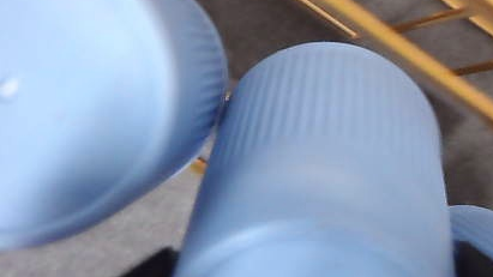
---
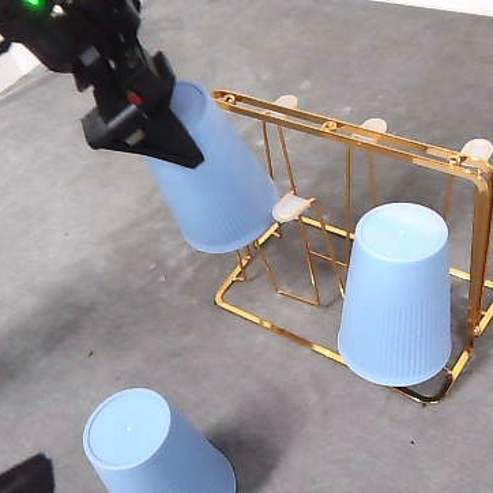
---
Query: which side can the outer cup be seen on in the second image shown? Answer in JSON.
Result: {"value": "left"}
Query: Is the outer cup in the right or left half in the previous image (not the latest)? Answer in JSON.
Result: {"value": "left"}
